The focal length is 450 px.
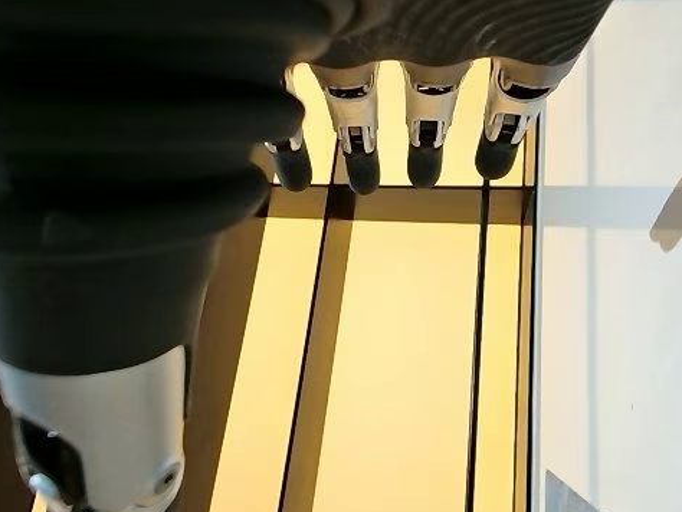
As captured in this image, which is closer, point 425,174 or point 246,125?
point 246,125

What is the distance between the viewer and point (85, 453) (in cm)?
7.2

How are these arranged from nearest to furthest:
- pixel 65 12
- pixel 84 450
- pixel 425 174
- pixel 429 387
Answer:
1. pixel 65 12
2. pixel 84 450
3. pixel 425 174
4. pixel 429 387

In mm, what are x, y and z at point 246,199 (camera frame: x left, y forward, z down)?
(14, 70, -8)

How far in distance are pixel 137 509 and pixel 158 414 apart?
20 millimetres

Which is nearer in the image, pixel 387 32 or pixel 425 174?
pixel 387 32

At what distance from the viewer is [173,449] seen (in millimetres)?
80

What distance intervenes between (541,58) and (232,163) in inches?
2.69

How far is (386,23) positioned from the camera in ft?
0.28

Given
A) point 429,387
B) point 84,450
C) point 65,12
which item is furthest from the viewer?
point 429,387

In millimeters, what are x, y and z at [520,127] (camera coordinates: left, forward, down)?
(-57, 149, -41)

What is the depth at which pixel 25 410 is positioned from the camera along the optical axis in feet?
0.23

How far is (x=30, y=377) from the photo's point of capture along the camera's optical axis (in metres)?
0.07

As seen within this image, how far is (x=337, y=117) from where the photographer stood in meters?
0.16

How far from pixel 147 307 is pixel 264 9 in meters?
0.04

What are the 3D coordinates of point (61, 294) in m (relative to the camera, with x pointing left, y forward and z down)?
(0.037, 0.062, 0.005)

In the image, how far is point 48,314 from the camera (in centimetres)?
6.3

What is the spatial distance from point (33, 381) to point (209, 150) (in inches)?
1.67

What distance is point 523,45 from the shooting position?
9.1 cm

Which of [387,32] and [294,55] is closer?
[294,55]

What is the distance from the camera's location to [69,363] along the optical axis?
6.6 centimetres

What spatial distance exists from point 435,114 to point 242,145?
10.3 centimetres
